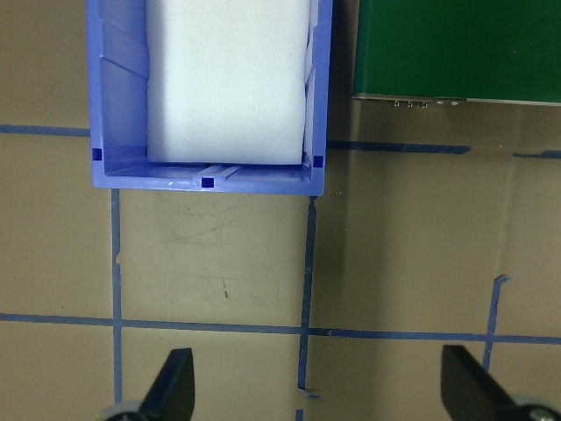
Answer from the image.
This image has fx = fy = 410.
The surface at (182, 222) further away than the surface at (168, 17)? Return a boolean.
true
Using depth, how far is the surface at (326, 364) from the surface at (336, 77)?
35.9 centimetres
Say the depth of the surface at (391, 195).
48.9 centimetres
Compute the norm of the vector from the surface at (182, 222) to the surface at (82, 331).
20.0 centimetres
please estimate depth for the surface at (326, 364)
52.9 centimetres
